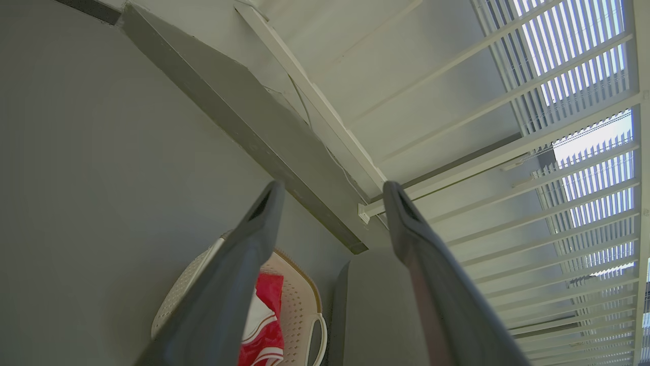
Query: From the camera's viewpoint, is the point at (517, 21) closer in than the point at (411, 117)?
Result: Yes
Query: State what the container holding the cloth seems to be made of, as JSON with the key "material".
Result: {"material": "plastic"}
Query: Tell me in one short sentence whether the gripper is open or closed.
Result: The gripper is open.
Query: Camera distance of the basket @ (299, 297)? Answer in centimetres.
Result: 56.6 centimetres
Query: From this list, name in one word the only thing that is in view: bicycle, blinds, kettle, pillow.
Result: Blinds
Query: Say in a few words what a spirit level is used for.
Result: Checking that surfaces are level
